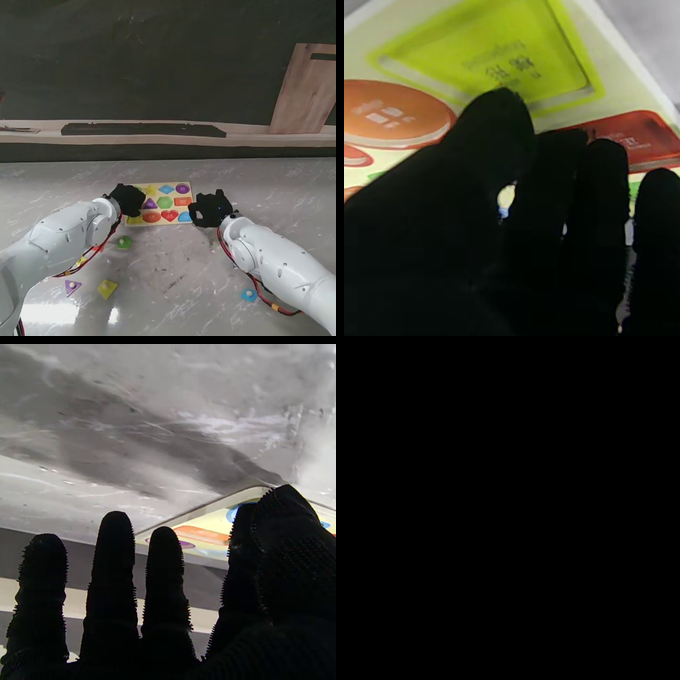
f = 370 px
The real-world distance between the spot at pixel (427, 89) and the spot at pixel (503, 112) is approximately 0.037 m.
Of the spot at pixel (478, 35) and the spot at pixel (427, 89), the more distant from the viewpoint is the spot at pixel (427, 89).
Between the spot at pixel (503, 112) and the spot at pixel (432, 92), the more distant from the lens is the spot at pixel (432, 92).
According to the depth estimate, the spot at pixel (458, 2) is 0.082 m from the camera.
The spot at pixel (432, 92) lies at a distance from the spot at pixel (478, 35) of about 0.031 m.
